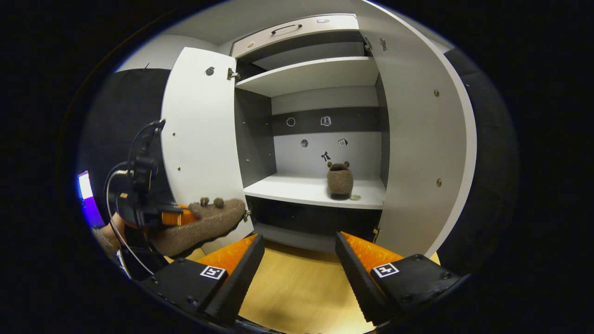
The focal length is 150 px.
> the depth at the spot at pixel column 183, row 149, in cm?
Close to 29 centimetres.
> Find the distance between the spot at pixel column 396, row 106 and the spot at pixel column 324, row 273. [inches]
Around 24 inches, point to point.
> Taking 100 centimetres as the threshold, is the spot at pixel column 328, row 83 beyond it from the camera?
No.
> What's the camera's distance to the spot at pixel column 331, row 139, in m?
Depth: 0.62 metres.
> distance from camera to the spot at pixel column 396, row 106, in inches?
Close to 8 inches.
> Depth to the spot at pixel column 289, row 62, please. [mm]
Somewhere near 533 millimetres.
